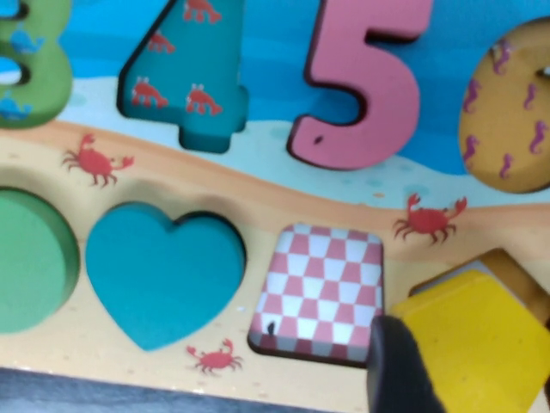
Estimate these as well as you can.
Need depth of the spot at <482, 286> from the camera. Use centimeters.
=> 11.2 centimeters
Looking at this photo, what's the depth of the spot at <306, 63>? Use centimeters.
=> 10.8 centimeters
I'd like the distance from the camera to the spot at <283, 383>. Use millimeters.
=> 123 millimeters
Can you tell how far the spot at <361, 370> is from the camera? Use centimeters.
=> 12.2 centimeters
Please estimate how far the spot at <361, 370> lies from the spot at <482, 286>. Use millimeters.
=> 34 millimeters
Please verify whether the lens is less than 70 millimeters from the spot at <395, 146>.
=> nope
